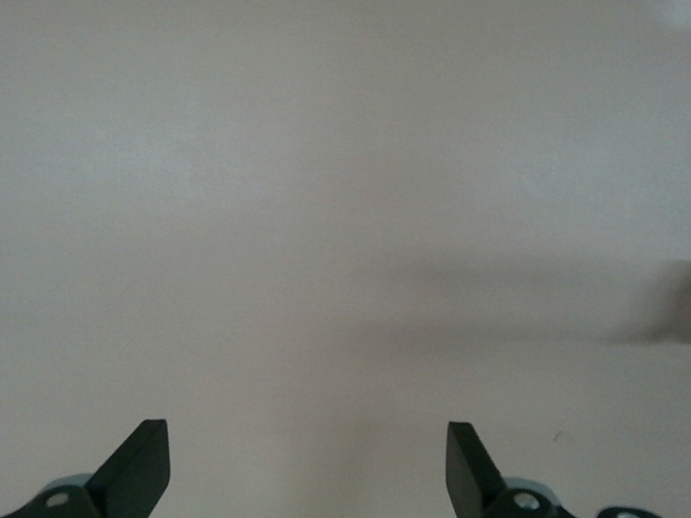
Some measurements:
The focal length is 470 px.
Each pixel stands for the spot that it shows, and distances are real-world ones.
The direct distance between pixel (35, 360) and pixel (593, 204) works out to 78.9 cm.
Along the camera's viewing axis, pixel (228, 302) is 63.3 cm out.
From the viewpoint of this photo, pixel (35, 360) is 62.4 cm away.
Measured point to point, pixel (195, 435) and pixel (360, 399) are 23.8 cm apart.
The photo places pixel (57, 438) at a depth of 63.9 cm.
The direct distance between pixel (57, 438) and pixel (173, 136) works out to 44.7 cm.
